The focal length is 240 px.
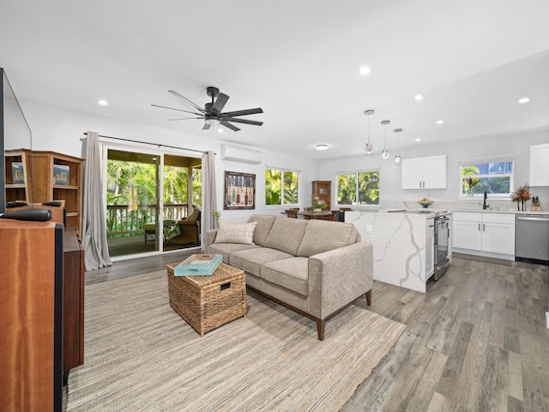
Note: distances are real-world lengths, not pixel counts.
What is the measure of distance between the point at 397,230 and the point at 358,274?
1.12 meters

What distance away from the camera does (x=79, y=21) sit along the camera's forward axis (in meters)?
1.90

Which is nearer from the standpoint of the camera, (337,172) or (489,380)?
(489,380)

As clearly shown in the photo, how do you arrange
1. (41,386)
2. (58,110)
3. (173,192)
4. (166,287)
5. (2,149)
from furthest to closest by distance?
(173,192)
(58,110)
(166,287)
(2,149)
(41,386)

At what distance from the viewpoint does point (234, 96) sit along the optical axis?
3.13 metres

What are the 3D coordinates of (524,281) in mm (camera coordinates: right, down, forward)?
(3464, 1042, 3124)

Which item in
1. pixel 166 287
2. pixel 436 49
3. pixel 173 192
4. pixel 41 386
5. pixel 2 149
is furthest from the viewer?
pixel 173 192

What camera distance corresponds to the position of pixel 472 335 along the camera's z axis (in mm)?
1901

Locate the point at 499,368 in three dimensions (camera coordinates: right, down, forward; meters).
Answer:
(1.53, 1.10, 1.54)

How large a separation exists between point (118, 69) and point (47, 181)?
1773mm

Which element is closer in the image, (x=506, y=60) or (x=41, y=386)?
(x=41, y=386)

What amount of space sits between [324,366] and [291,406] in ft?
1.26

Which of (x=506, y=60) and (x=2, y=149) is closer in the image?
(x=2, y=149)

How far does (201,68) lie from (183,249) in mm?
3732

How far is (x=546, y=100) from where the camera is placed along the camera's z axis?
9.89 ft

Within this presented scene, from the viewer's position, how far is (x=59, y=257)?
86cm

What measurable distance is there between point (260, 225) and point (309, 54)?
229cm

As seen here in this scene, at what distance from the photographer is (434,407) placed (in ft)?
4.13

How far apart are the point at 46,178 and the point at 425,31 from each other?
444cm

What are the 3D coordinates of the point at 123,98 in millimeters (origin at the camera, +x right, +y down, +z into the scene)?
(-2051, -1466, 3298)

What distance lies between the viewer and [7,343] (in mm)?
799

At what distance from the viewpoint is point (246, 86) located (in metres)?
2.87

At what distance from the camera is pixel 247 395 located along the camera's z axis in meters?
1.37
